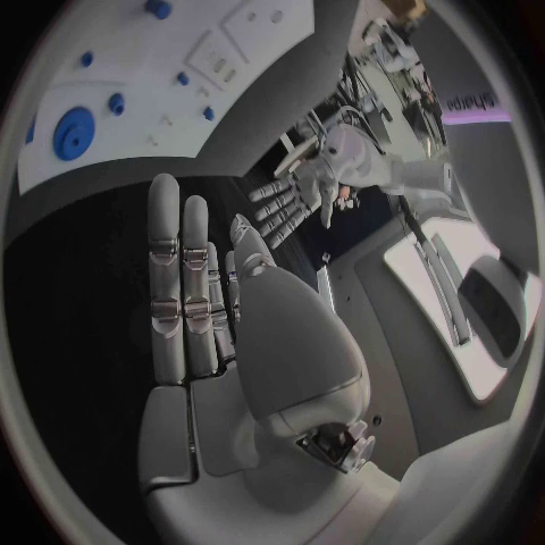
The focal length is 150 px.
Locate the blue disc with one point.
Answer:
[73,133]

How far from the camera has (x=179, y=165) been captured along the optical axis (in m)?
0.315

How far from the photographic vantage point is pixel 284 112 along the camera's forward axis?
44.5 centimetres

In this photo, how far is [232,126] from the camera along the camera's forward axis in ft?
1.124

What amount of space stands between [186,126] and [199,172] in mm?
189

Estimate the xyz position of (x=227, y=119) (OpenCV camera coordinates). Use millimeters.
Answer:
(-104, -309, 304)

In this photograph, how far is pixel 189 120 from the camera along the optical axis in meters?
0.219

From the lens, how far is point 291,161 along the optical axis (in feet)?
5.174

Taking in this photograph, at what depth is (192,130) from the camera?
0.814 feet

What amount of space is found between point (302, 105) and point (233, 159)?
333 millimetres

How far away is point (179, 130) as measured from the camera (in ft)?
0.726

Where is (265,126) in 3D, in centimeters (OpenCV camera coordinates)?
(-1.4, -42.2, 45.7)

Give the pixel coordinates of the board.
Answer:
(126, 108)

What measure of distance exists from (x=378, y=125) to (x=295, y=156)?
0.935 meters

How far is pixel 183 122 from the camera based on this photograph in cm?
21.1
